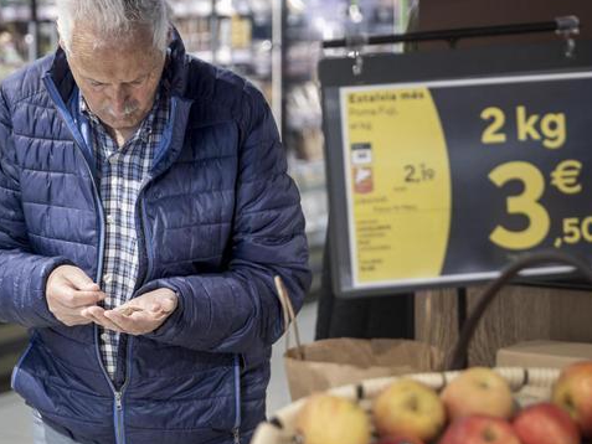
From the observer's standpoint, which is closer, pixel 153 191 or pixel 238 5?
pixel 153 191

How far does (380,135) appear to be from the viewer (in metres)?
1.87

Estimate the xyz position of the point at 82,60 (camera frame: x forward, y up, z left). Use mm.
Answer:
(2169, 266, 350)

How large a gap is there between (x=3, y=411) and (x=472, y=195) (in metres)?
4.14

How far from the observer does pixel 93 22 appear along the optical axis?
6.97ft

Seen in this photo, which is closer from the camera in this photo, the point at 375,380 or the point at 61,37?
the point at 375,380

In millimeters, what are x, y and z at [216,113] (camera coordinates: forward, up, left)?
(2330, 191, 139)

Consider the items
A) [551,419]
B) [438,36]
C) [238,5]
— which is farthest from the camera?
[238,5]

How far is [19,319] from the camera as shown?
232 centimetres

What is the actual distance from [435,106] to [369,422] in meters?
0.48

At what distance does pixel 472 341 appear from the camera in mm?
2378

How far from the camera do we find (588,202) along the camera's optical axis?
193 centimetres

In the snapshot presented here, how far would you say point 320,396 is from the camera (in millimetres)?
1658

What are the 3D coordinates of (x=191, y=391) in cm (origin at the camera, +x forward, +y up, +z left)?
(234, -30, 18)

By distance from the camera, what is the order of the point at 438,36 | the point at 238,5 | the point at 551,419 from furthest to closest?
1. the point at 238,5
2. the point at 438,36
3. the point at 551,419

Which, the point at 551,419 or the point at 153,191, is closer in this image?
the point at 551,419

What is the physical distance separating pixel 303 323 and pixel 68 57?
17.7 ft

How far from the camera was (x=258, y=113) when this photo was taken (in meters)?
2.38

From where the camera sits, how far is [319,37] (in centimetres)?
851

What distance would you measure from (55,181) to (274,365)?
13.7 ft

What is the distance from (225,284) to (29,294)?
34 centimetres

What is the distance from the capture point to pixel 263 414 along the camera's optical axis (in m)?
2.43

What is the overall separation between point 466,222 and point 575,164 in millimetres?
185
